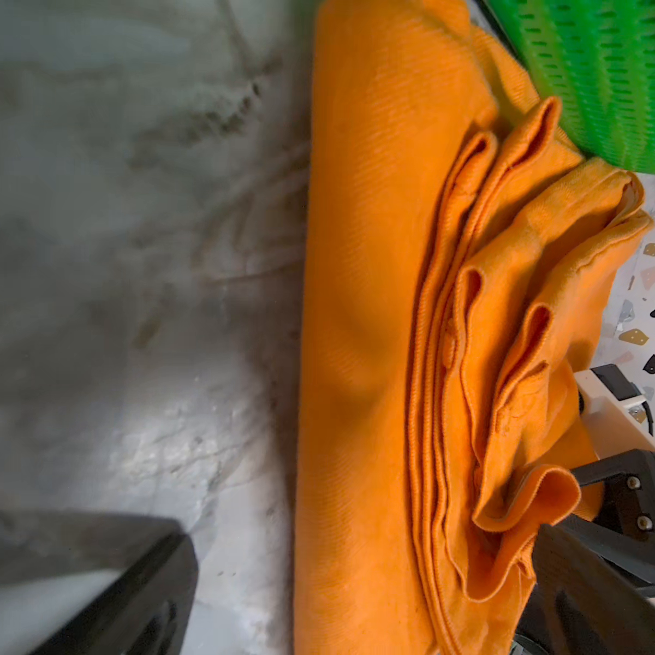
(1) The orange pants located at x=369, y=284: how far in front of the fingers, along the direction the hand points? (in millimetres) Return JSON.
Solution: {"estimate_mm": 25}
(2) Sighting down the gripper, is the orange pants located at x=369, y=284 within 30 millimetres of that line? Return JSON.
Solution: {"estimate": false}
